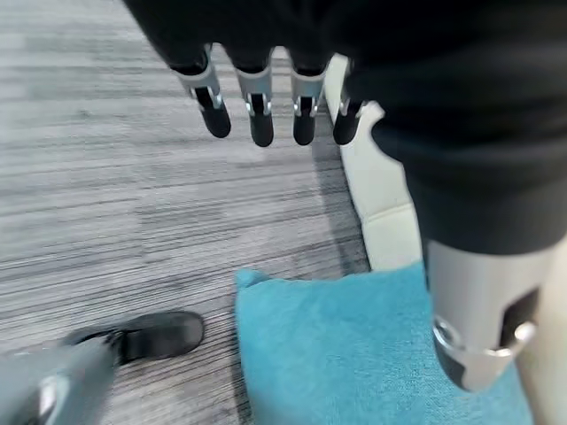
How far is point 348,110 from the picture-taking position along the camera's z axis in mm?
142

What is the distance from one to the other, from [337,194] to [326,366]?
376 millimetres

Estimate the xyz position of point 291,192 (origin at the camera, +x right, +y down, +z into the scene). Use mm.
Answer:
(5, -73, 561)

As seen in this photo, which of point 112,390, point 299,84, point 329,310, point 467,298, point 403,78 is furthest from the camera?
point 112,390

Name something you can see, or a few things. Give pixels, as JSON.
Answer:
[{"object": "blue cushion", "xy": [354, 345]}]

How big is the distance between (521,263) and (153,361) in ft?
1.603

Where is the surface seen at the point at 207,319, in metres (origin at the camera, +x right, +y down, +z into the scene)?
(-0.135, 0.150, 0.457)

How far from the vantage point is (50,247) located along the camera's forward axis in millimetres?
438

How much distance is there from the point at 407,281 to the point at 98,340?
384 millimetres

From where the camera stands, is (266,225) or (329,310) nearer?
(329,310)

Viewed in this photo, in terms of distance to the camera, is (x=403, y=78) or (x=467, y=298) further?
(x=467, y=298)

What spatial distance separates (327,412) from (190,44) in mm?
292

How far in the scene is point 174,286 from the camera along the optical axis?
0.462 meters

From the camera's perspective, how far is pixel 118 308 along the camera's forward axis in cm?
43.5

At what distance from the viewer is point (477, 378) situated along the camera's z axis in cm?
9.0

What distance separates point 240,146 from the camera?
22.39 inches

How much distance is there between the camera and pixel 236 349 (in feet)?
1.490

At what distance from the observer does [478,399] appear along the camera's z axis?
19.5 cm
